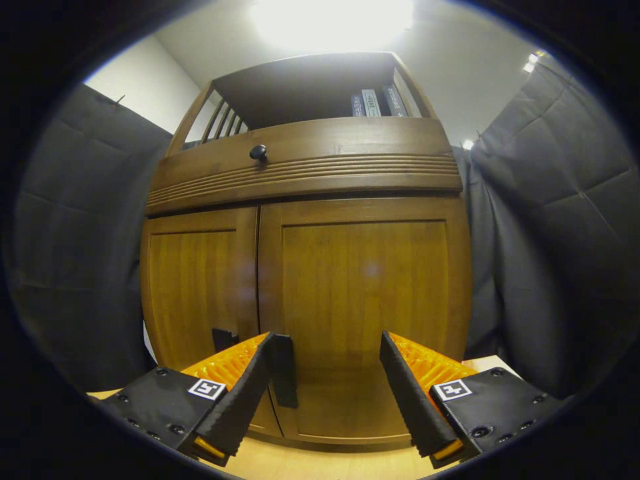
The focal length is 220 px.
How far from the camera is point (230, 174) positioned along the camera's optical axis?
0.992 feet

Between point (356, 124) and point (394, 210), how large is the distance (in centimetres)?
17.3

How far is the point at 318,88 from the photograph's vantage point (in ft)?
1.789

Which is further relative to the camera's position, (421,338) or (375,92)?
(375,92)

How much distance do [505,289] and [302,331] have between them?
3.151 ft

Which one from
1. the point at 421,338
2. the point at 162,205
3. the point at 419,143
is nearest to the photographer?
the point at 421,338

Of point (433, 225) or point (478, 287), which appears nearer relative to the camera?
point (433, 225)

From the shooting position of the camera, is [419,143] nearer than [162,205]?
Yes

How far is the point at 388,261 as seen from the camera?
23.9 centimetres

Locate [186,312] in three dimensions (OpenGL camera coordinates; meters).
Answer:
(-0.223, -0.133, -0.286)

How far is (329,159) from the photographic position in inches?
10.92

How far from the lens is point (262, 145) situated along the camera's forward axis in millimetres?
284

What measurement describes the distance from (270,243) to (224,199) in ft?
0.362

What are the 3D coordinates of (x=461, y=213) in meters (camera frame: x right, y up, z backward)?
(0.179, 0.040, -0.228)

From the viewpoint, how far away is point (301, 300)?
253mm

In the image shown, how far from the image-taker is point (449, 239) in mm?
227

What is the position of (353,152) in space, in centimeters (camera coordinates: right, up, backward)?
(4.6, 13.9, -27.4)

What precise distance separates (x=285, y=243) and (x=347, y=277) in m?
0.091

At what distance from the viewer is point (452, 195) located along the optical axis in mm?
237

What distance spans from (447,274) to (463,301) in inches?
1.78

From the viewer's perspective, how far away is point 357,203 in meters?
0.260

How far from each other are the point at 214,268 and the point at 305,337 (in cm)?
17.0

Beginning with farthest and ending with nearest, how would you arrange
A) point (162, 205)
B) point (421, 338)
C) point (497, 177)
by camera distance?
1. point (497, 177)
2. point (162, 205)
3. point (421, 338)
